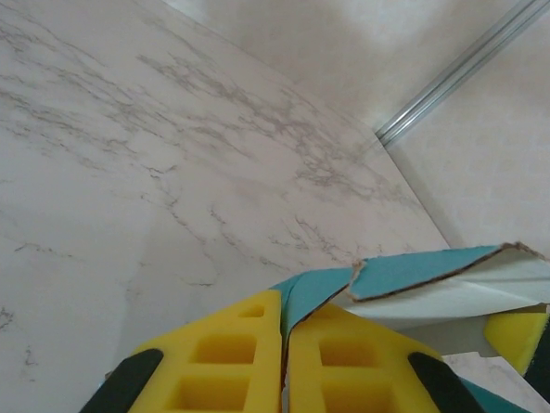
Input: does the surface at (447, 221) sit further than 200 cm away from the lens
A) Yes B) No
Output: B) No
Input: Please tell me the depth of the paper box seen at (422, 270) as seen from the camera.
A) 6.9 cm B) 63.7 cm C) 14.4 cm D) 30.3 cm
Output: A) 6.9 cm
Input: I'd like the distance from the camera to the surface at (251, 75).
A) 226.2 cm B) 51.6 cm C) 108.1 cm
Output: B) 51.6 cm
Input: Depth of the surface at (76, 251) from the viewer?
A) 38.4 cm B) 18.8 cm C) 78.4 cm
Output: B) 18.8 cm
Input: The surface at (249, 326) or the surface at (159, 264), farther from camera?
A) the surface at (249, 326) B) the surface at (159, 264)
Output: B) the surface at (159, 264)
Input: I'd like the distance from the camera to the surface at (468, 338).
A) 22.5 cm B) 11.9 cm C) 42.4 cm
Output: A) 22.5 cm
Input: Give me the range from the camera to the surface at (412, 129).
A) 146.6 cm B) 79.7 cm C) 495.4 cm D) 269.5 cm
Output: B) 79.7 cm
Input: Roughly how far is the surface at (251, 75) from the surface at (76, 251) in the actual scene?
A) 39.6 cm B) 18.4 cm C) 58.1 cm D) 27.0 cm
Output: A) 39.6 cm
